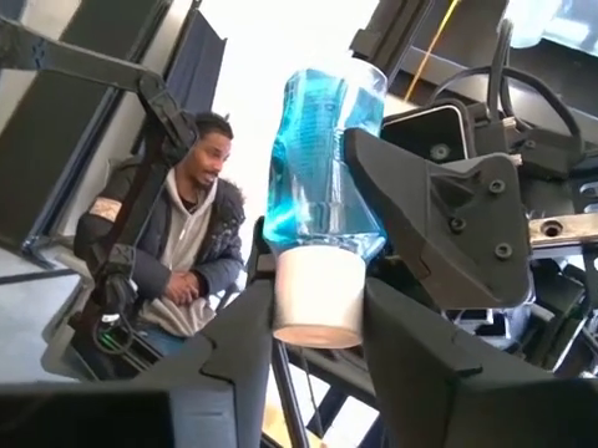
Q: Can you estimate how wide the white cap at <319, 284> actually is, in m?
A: 0.020
